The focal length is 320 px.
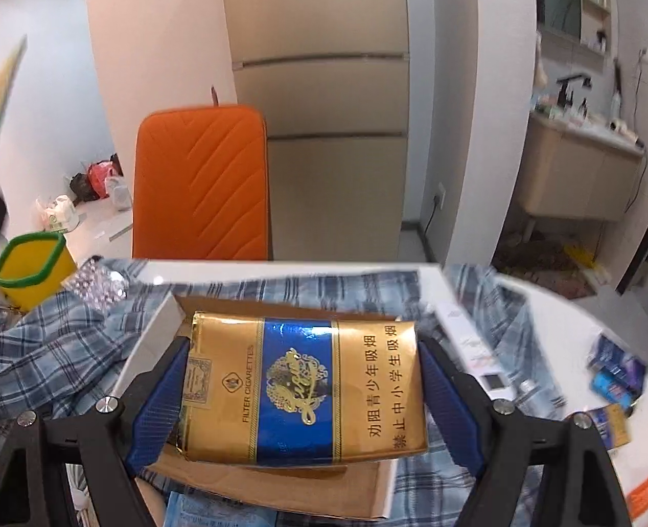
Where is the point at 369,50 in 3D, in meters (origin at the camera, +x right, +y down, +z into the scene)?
(0.140, -0.600, 0.735)

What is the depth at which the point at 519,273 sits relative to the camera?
144.0cm

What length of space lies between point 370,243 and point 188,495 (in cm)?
106.7

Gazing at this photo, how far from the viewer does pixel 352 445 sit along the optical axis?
0.089 m

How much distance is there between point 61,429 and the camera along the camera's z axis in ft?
0.167

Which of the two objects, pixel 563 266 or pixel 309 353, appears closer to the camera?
pixel 309 353

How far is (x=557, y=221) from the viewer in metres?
1.610

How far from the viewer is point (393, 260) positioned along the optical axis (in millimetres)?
1234

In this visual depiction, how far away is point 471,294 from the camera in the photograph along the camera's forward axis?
0.351 m

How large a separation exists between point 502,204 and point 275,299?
3.694 ft

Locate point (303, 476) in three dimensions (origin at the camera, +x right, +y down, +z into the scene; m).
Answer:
(-0.013, 0.174, 0.213)

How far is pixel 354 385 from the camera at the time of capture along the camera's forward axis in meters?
0.099

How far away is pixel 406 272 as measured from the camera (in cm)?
39.9

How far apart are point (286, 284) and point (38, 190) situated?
9.361ft

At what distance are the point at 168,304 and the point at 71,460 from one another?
0.278 meters

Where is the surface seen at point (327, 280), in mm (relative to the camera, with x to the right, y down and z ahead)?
(4, 21, 397)

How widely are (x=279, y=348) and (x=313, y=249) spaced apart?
43.24 inches

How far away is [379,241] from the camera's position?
117.2cm

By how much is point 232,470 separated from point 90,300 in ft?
0.953

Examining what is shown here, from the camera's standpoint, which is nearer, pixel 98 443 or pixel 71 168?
pixel 98 443

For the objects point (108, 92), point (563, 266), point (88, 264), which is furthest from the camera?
point (563, 266)

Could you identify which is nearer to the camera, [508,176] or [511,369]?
[511,369]

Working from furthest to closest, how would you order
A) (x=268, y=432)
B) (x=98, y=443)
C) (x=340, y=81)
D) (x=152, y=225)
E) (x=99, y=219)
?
(x=99, y=219) → (x=340, y=81) → (x=152, y=225) → (x=268, y=432) → (x=98, y=443)
